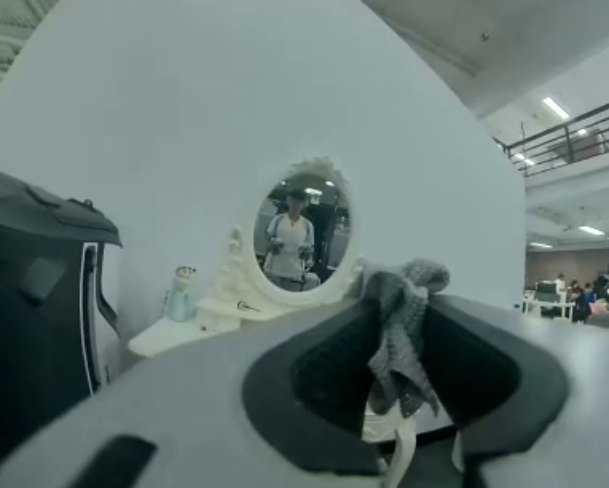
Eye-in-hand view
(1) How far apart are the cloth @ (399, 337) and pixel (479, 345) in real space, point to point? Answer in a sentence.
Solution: The distance of the cloth @ (399, 337) from pixel (479, 345) is about 4.0 cm.
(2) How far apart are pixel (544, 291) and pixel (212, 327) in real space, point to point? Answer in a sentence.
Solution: The distance of pixel (544, 291) from pixel (212, 327) is about 778.4 cm.
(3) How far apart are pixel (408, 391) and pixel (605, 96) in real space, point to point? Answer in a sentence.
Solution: The distance of pixel (408, 391) from pixel (605, 96) is about 624.0 cm.
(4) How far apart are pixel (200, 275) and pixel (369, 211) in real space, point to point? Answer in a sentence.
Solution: The distance of pixel (200, 275) from pixel (369, 211) is about 83.6 cm.
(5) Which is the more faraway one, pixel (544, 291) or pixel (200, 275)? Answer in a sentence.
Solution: Looking at pixel (544, 291) and pixel (200, 275), the one further back is pixel (544, 291).
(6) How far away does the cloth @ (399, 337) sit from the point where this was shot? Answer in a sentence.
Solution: Seen from the camera, the cloth @ (399, 337) lies at a depth of 10.2 cm.
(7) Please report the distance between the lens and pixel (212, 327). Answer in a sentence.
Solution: The z-distance from the camera to pixel (212, 327) is 99.5 cm.
